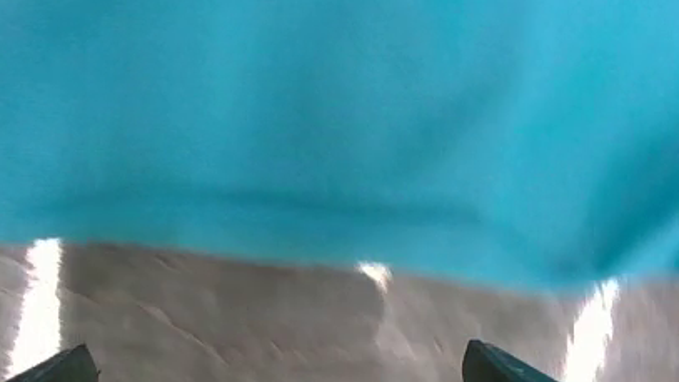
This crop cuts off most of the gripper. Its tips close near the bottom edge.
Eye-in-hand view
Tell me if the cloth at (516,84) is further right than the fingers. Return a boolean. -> true
